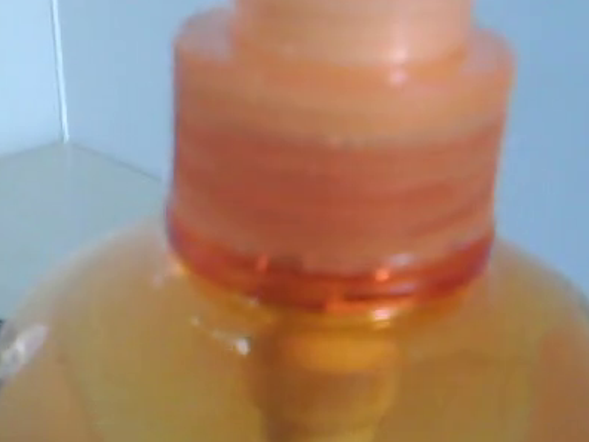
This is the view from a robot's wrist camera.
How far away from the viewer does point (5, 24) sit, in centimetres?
66.5 cm
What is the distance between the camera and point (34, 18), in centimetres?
68.5 cm
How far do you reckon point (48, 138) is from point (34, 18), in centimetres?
11.7 cm
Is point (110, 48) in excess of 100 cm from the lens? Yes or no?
no
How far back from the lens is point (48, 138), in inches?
28.8 in
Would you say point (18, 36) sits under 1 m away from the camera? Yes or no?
yes
